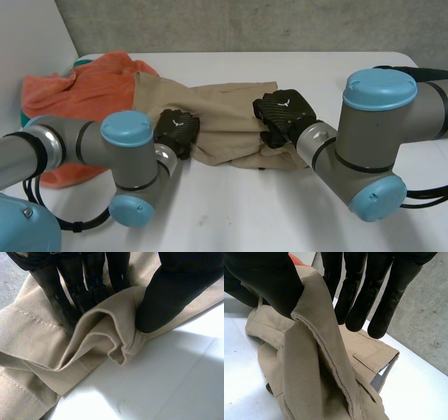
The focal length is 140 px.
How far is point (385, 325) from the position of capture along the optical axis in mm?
117

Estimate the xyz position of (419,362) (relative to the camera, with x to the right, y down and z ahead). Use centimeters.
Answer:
(29.7, 9.8, 48.0)

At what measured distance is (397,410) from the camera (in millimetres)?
225

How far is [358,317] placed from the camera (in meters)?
0.123

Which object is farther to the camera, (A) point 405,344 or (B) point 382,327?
(A) point 405,344

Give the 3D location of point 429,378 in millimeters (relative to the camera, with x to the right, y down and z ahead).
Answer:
(273, 126, 394)

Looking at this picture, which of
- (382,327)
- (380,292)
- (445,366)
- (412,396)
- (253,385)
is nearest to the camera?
(382,327)

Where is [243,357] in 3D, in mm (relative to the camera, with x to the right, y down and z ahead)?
(-118, 30, 178)

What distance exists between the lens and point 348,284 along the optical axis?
129 mm

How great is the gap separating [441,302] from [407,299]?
0.371 ft

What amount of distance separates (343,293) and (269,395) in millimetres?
137

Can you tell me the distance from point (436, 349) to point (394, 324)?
0.583ft

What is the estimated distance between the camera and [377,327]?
4.61 inches

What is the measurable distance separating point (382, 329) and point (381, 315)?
0.012 metres

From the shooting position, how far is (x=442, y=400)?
32.1 cm

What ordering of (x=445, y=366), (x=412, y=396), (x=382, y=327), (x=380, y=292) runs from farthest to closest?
(x=380, y=292) → (x=445, y=366) → (x=412, y=396) → (x=382, y=327)

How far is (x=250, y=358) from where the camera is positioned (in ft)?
0.584

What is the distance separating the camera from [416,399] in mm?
275

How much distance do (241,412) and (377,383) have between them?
21.6 centimetres

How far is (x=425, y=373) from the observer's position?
0.415 m

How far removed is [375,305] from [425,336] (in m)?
0.240

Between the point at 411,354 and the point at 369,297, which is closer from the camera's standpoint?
the point at 369,297

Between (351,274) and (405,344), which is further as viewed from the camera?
(405,344)
